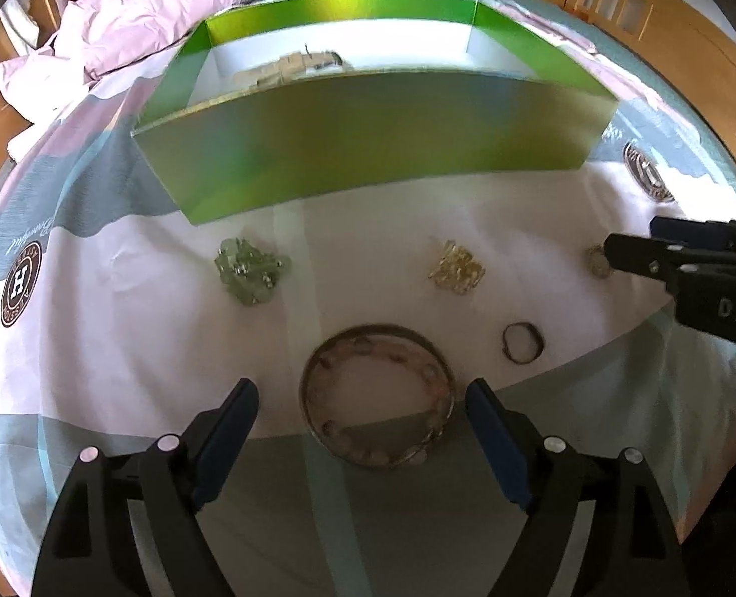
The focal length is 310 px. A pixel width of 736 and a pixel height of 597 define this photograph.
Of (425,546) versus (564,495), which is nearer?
(564,495)

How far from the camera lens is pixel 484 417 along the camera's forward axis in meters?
0.094

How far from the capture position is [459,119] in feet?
0.420

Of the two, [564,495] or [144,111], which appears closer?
[564,495]

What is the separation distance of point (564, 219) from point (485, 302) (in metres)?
0.088

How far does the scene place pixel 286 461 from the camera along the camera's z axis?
108 mm

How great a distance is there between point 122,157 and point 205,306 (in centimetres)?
18.3

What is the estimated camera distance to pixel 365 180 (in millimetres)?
156

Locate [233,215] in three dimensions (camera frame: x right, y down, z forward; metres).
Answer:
(-0.072, -0.045, 0.152)

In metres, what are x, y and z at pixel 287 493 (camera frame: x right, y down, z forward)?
(-0.032, 0.078, 0.102)

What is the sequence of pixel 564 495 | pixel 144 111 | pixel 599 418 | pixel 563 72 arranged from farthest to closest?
pixel 563 72, pixel 599 418, pixel 144 111, pixel 564 495

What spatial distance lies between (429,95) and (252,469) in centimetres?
17.4

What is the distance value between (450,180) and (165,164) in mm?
150

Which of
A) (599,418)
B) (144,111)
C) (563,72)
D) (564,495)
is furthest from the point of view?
(563,72)

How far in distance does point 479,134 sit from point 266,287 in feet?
0.434

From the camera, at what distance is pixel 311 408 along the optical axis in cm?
11.7

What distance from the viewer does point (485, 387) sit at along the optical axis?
0.337 feet

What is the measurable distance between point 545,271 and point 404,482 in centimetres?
12.5

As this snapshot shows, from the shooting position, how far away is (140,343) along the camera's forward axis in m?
0.122

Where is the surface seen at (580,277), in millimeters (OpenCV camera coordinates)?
(121, -12, 145)

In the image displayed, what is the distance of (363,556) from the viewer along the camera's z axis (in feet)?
0.302

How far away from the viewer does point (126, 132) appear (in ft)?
0.625

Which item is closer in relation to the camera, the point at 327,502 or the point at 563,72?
the point at 327,502
